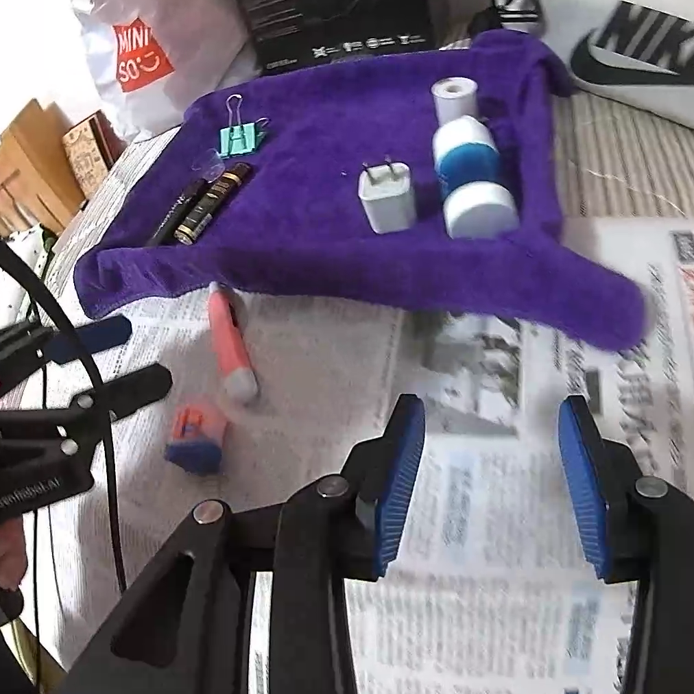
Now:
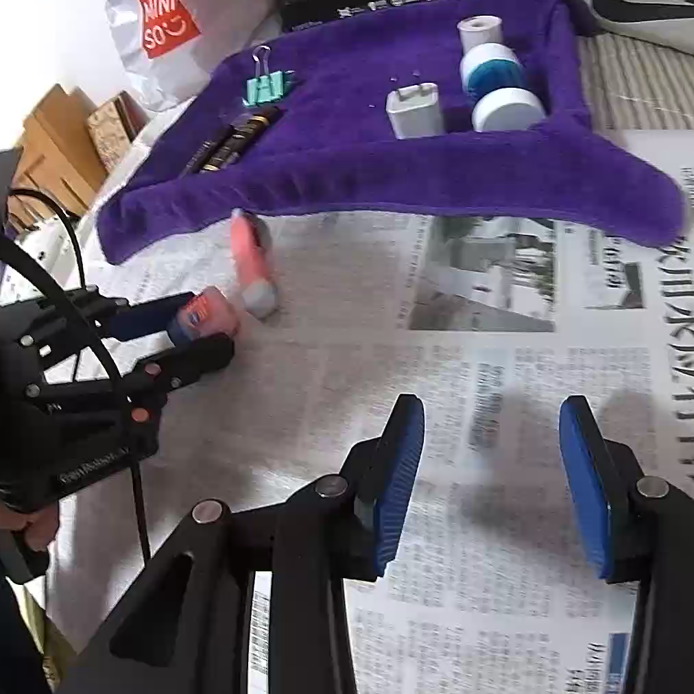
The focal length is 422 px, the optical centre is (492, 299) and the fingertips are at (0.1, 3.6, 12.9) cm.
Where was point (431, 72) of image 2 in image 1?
[404, 136]
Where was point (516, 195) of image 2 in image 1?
[485, 300]
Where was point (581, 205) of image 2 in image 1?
[547, 313]
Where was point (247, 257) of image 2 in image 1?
[227, 339]
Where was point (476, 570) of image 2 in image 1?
[450, 642]
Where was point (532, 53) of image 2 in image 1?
[507, 121]
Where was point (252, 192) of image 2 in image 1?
[228, 272]
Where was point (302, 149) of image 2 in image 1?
[276, 223]
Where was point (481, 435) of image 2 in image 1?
[452, 532]
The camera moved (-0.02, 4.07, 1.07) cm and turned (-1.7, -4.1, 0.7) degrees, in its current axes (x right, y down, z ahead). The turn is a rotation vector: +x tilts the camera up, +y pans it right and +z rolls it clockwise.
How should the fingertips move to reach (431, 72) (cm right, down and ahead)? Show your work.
In image 1: (404, 136)
Lens distortion: too large to triangulate
Estimated depth ~ 27.4 cm
Right of the camera ~ -4.5 cm
Down from the camera ~ -16.6 cm
Offset = (right, down, depth) - fingertips = (-4.5, -16.6, 27.4) - (0.1, 3.6, 12.9) = (-4.6, -20.2, 14.5) cm
Is that point where the fingertips would close? no
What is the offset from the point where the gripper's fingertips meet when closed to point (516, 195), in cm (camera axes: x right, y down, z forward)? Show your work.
In image 1: (485, 300)
Lens distortion: small
With the camera's turn undone = (485, 300) rotated by (1.7, 4.1, -0.7) degrees = (515, 287)
Disparity in y = 287 - 195 = 92 px
Pixels from centre = 287 - 299 = -12 px
Depth = (focal length * move down - pixels from centre * move ahead) / disparity = (422 * 4.07 - (-12) * 1.07) / 92 = (1717.54 - (-12.84)) / 92 = 1730.38 / 92 = 18.8 cm
Right of the camera = (x - centre x) * depth / focal length = (516 - 492) * 18.8 / 422 = 1.1 cm
Down from the camera = (y - centre y) * depth / focal length = (195 - 299) * 18.8 / 422 = -4.6 cm
Offset = (right, down, depth) - fingertips = (1.1, -4.6, 18.8) - (0.1, 3.6, 12.9) = (1.0, -8.2, 5.9) cm
Is that point where the fingertips would close? no
